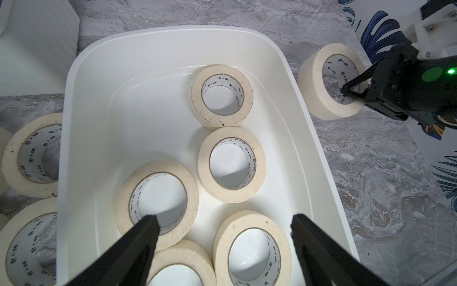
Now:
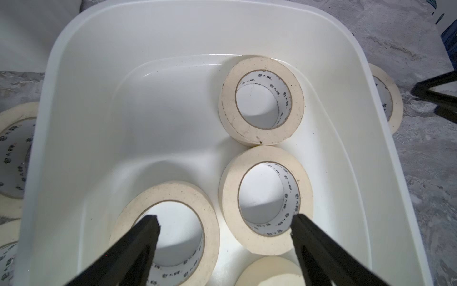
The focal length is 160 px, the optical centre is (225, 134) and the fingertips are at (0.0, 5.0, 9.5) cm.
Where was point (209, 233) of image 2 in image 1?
[190, 192]
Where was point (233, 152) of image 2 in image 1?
[205, 137]
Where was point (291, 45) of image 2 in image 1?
[239, 54]
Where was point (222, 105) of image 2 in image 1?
[192, 102]
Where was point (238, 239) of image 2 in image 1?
[211, 194]
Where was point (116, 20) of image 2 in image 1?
[109, 52]
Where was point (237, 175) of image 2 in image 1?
[207, 149]
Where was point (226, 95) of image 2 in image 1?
[194, 94]
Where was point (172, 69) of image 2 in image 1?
[153, 81]
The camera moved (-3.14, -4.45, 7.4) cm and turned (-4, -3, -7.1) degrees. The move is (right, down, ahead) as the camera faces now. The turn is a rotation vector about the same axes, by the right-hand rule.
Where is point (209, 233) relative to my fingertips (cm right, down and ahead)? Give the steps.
Same point in image 1: (190, 192)
Lens distortion: small
With the camera's turn undone = (190, 192) rotated by (4, 3, 7.1) degrees = (193, 175)
Disparity in y = 175 − 233 = -58 px
Pixels from centre = 175 − 134 = 41 px
Depth = (focal length × move down − pixels from centre × move ahead) ÷ disparity = (160 × (-4.45) − 41 × 7.4) ÷ (-58) = (-712 − 303.4) ÷ (-58) = -1015.4 ÷ (-58) = 17.5 cm
Right of the camera ≈ -1.7 cm
Down from the camera ≈ 10.1 cm
From the fingertips = (right, down, depth) − fingertips = (-1.7, 10.1, 17.5) − (0.0, 5.0, 9.5) = (-1.7, 5.1, 8.0) cm
Between the fingers? no
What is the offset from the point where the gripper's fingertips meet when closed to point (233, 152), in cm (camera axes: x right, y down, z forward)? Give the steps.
Same point in image 1: (205, 137)
Lens distortion: small
With the camera's turn undone = (205, 137) rotated by (4, 3, 7.1) degrees = (214, 124)
Disparity in y = 124 − 152 = -28 px
Pixels from centre = 124 − 134 = -10 px
Depth = (focal length × move down − pixels from centre × move ahead) ÷ disparity = (160 × (-4.45) − (-10) × 7.4) ÷ (-28) = (-712 − (-74)) ÷ (-28) = -638 ÷ (-28) = 22.8 cm
Right of the camera = (x − centre x) × depth ÷ focal length = (233 − 225) × 22.8 ÷ 160 = 1.1 cm
Down from the camera = (y − centre y) × depth ÷ focal length = (152 − 134) × 22.8 ÷ 160 = 2.6 cm
From the fingertips = (right, down, depth) − fingertips = (1.1, 2.6, 22.8) − (0.0, 5.0, 9.5) = (1.1, -2.4, 13.3) cm
Between the fingers? no
